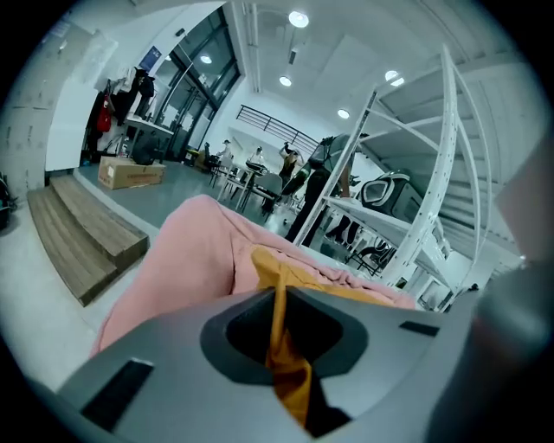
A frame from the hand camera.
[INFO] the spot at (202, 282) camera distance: 0.146 meters
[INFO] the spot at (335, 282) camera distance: 0.223 meters
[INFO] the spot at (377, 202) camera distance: 0.433 meters
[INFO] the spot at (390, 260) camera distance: 0.246 meters
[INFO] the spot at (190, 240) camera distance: 0.155 meters
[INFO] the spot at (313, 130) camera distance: 4.618 meters
